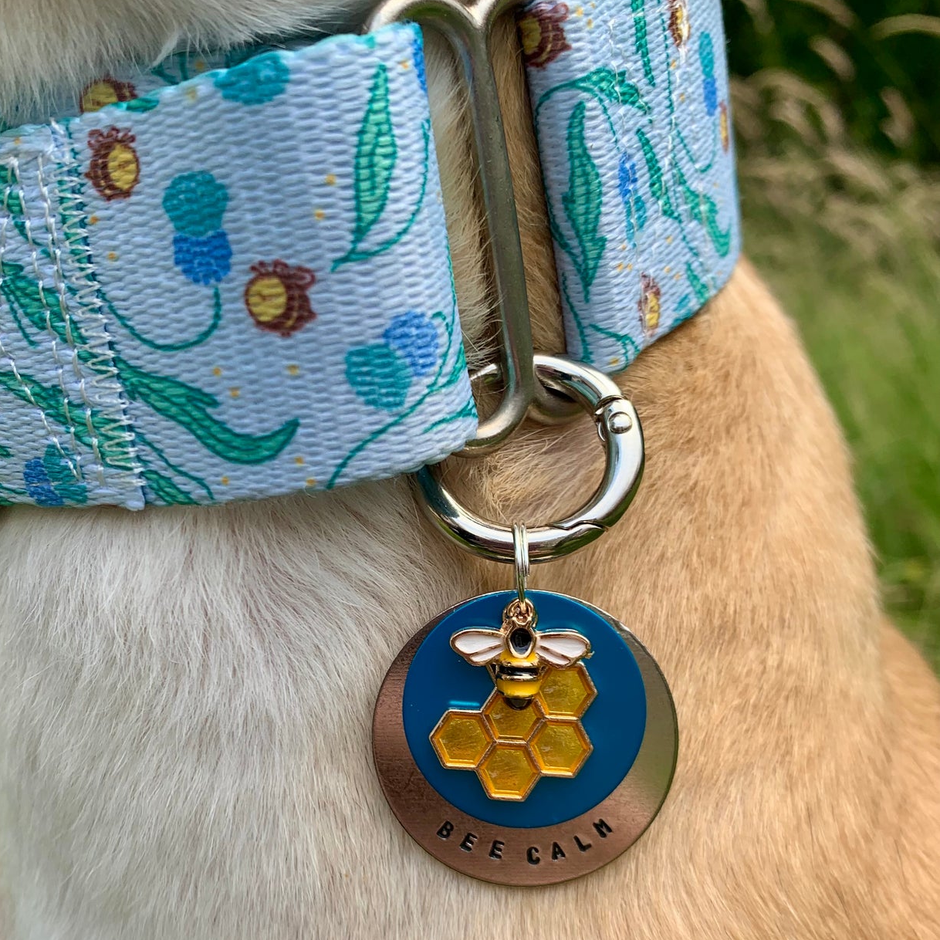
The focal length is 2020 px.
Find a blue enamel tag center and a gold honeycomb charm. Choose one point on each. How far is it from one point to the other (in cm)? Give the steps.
Blue enamel tag center: at (476, 686), depth ≈ 21.3 cm
Gold honeycomb charm: at (519, 735), depth ≈ 21.1 cm
Difference across the image ≈ 0.7 cm
Depth difference = 21.3 - 21.1 = 0.2 cm
Straight-line distance = √(difference across the image² + depth difference²) = √(0.7² + 0.2²) = 0.7 cm
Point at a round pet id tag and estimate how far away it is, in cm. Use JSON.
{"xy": [525, 737], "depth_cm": 21.1}
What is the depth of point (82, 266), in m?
0.202
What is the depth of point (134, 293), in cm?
20.1
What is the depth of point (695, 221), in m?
0.227
